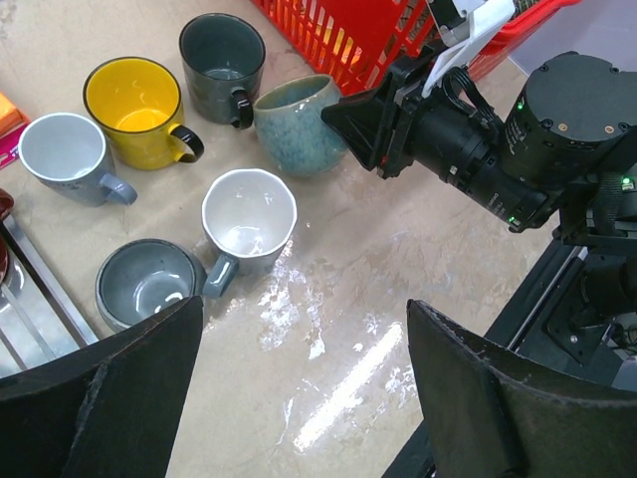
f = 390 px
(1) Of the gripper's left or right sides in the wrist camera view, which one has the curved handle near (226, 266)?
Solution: left
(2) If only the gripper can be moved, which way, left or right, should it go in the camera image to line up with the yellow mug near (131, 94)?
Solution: left
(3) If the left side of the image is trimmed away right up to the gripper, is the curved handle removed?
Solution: yes
